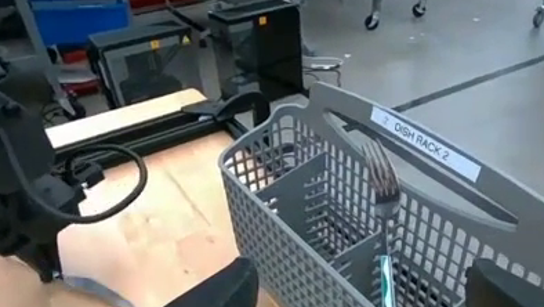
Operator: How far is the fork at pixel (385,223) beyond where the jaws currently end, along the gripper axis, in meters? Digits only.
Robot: 0.224
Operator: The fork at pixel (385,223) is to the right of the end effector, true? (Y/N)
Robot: Y
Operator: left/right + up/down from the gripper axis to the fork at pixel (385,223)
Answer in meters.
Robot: right: 0.041 / down: 0.086
